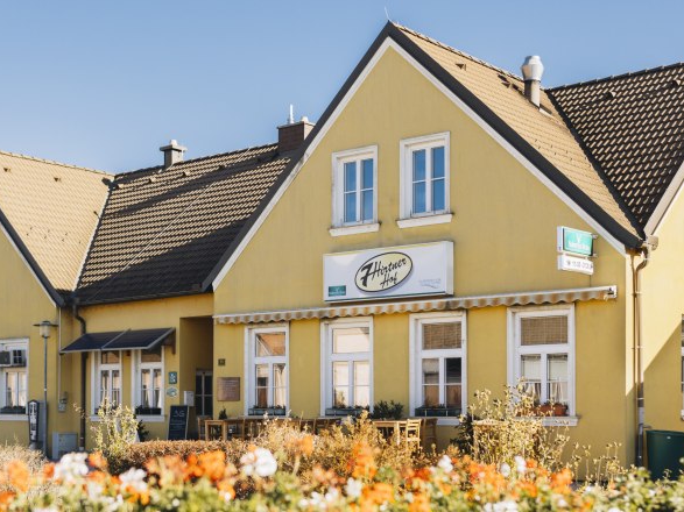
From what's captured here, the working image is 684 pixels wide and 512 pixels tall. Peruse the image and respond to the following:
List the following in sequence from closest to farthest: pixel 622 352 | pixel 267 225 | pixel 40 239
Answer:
pixel 622 352 → pixel 267 225 → pixel 40 239

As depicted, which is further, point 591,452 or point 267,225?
point 267,225

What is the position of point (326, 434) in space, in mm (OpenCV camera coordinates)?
(-205, 2417, 17019)

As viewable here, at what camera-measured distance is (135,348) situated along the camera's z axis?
80.5 feet

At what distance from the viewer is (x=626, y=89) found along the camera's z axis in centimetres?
2250

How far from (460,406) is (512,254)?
8.36ft

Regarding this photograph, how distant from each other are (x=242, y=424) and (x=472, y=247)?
498cm

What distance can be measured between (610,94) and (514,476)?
13.6 m

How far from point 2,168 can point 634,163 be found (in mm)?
15974

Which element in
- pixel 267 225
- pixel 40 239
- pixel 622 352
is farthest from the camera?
pixel 40 239

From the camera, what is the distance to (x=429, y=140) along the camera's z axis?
67.8 feet

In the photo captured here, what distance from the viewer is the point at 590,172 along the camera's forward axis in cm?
2034

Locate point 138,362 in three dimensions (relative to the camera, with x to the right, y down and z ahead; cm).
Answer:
(-419, 219, 2576)

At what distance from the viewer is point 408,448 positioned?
17.7 meters

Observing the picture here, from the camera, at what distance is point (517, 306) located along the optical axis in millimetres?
19402

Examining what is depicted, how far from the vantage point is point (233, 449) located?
16991mm

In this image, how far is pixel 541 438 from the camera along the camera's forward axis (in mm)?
16632

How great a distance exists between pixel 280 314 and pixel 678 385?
6.92 m

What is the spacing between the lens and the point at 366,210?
70.3 ft

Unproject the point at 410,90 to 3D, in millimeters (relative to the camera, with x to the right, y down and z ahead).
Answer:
(1139, -2753, 20927)

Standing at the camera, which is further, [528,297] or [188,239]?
[188,239]

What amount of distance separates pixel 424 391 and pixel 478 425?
258cm

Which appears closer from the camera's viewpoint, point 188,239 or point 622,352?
point 622,352
